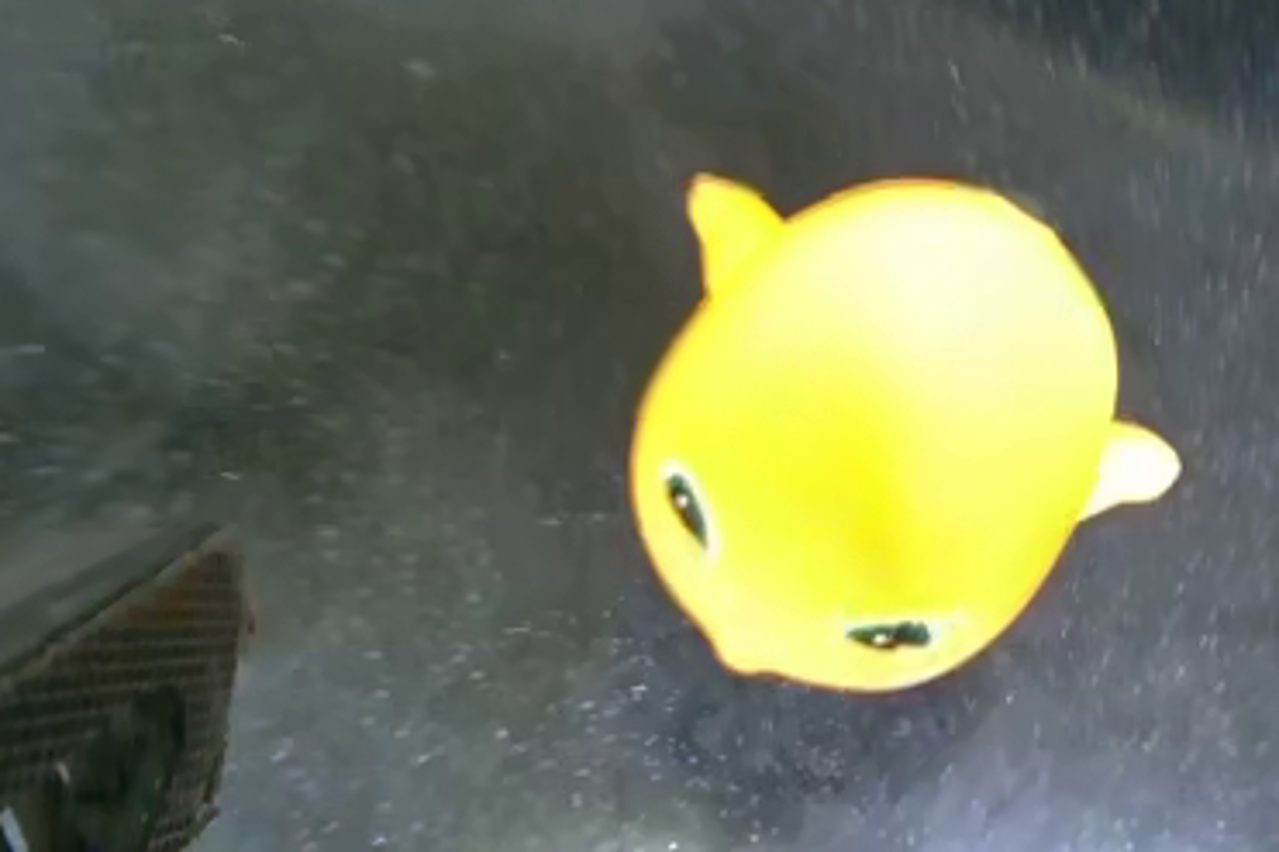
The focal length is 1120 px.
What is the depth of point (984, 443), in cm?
12.9
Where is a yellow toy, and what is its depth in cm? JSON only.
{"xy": [884, 450], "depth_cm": 12.7}
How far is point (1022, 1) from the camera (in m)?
0.290
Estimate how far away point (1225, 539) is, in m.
0.252
